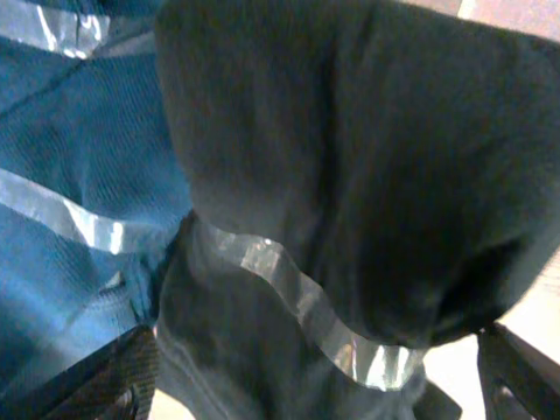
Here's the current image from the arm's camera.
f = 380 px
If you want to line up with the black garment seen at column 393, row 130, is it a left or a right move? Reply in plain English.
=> I'm going with right.
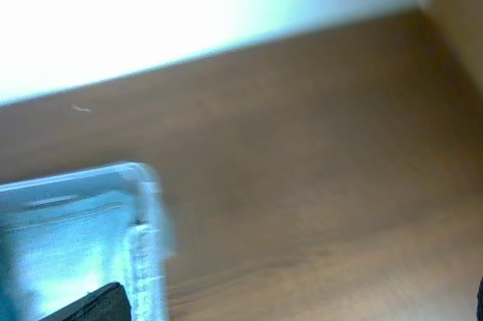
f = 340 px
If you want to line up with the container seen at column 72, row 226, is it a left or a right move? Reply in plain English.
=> I'm going with left.
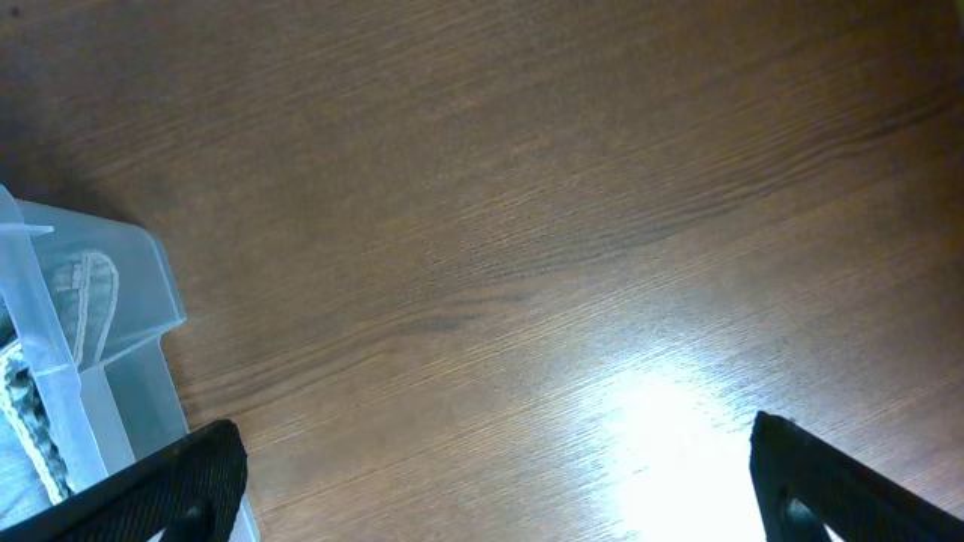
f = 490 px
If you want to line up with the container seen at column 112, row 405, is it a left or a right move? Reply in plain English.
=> I'm going with left.
